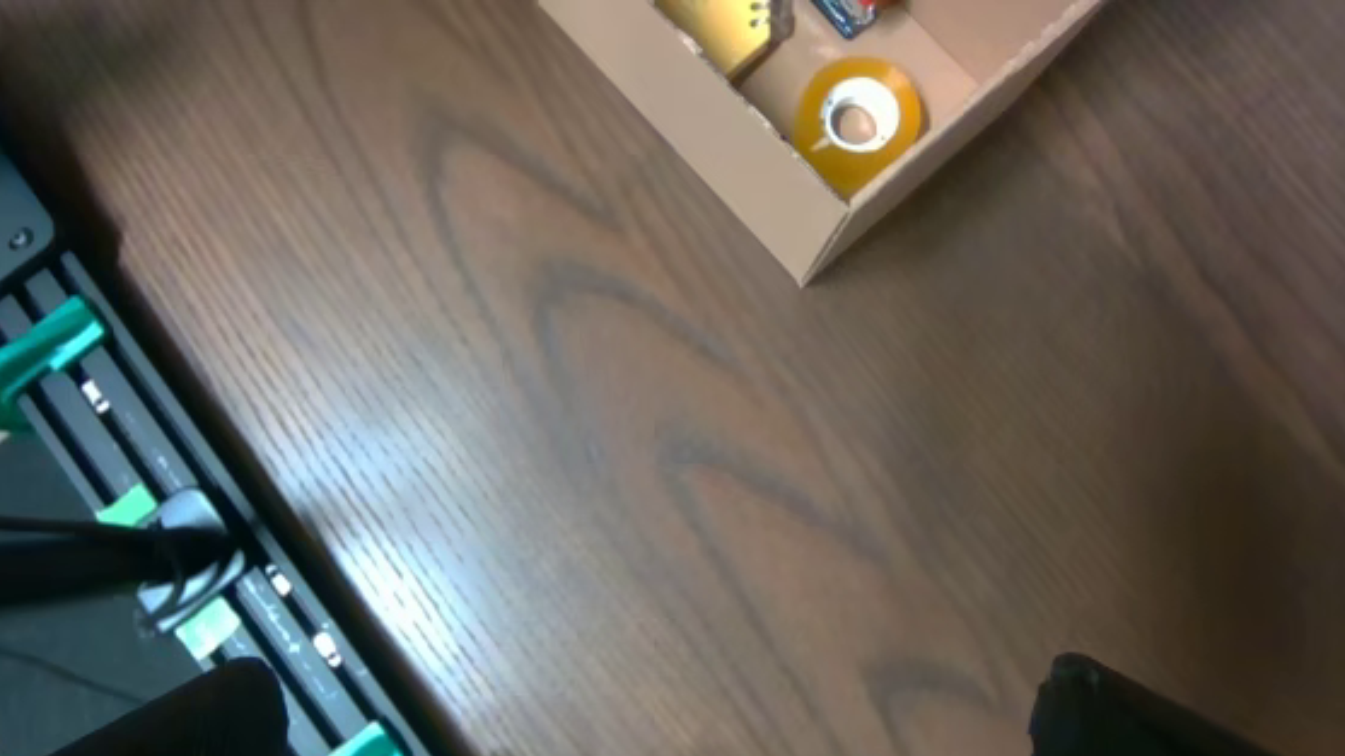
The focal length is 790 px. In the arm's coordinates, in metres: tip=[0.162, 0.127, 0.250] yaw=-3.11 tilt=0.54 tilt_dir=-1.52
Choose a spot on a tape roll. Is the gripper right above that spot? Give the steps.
Tape roll: pixel (860, 105)
Spot straight below the gripper: (656, 572)
Error right in the image ≈ 0.093 m
Error up in the image ≈ 0.212 m
Image right, in the arm's axes = (cos(yaw), sin(yaw)) = (cos(-3.11), sin(-3.11)) = (-1.000, -0.032)
Image up, in the arm's axes = (-sin(yaw), cos(yaw)) = (0.032, -1.000)
Move = error right * image right + error up * image up = 0.093 * (-1.000, -0.032) + 0.212 * (0.032, -1.000) = (-0.086, -0.215) m
Goal = tip + move = (0.162, 0.127) + (-0.086, -0.215) = (0.076, -0.088) m
Length of the move = sqrt((-0.086)^2 + (-0.215)^2) = 0.232 m
Lined up (within 0.02 m)? 0.232 >= 0.02, so no
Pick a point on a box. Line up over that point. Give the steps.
Box: pixel (974, 47)
Spot straight below the gripper: (656, 572)
Error right in the image ≈ 0.150 m
Error up in the image ≈ 0.246 m
Image right, in the arm's axes = (cos(yaw), sin(yaw)) = (cos(-3.11), sin(-3.11)) = (-1.000, -0.032)
Image up, in the arm's axes = (-sin(yaw), cos(yaw)) = (0.032, -1.000)
Move = error right * image right + error up * image up = 0.150 * (-1.000, -0.032) + 0.246 * (0.032, -1.000) = (-0.142, -0.251) m
Goal = tip + move = (0.162, 0.127) + (-0.142, -0.251) = (0.020, -0.124) m
Length of the move = sqrt((-0.142)^2 + (-0.251)^2) = 0.288 m
Lined up to begin with (within 0.02 m)? 0.288 >= 0.02, so no
